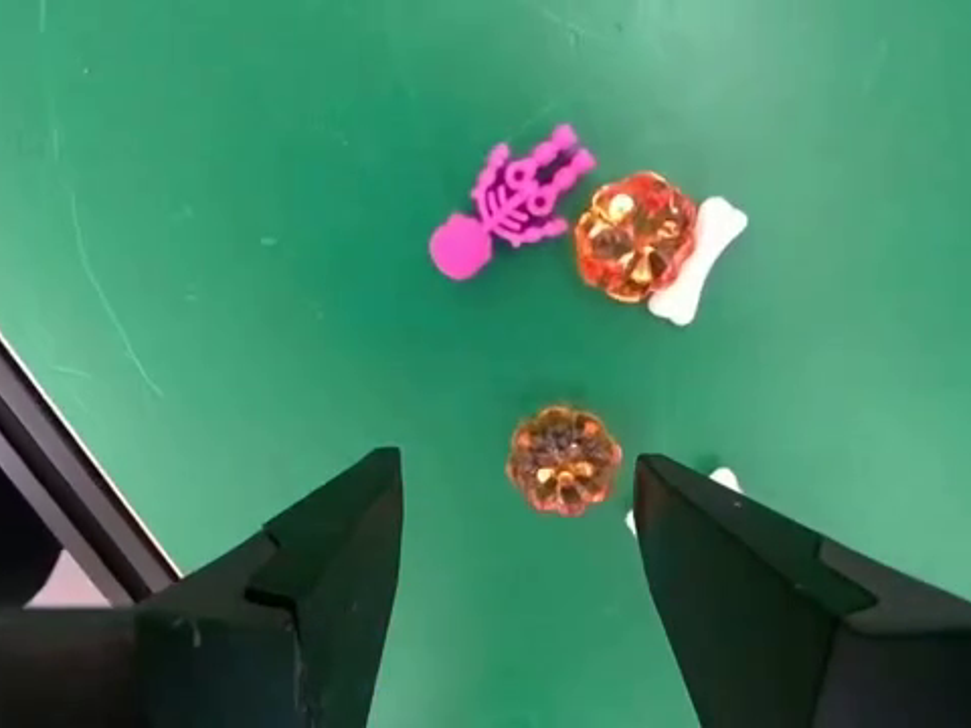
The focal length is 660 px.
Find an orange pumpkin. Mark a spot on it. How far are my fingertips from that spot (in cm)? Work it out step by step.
Where the fingertips would meet: pixel (528, 475), depth: about 10.9 cm
Orange pumpkin: pixel (563, 460), depth: about 12.1 cm
Ahead = object depth - fingertip depth = 12.1 - 10.9 = 1.2 cm
Right of the fingertips: about 0.8 cm
Down from the fingertips: about -0.1 cm
Total distance = sqrt(ahead^2 + right^2 + down^2) = sqrt(1.2^2 + 0.8^2 + (-0.1)^2) = 1.4 cm
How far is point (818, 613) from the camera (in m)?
0.060
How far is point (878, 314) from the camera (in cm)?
11.6
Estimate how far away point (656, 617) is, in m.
0.139
